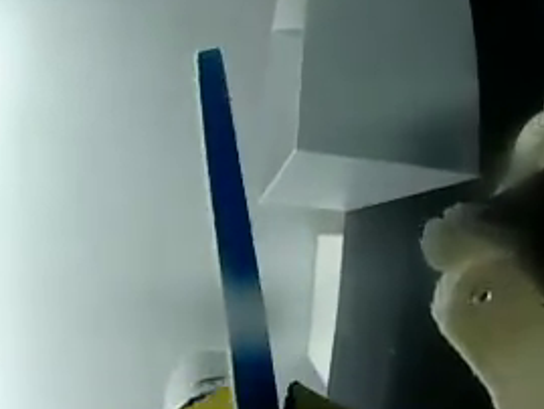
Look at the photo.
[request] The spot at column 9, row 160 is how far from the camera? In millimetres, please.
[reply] 1498 millimetres
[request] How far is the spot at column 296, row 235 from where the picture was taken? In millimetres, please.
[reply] 1601 millimetres
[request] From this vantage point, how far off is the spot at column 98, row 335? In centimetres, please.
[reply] 151.0 centimetres
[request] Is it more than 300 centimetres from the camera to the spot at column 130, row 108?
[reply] No
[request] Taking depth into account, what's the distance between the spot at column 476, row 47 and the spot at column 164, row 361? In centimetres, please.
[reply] 153.8 centimetres
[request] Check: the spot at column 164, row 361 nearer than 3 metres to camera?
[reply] Yes
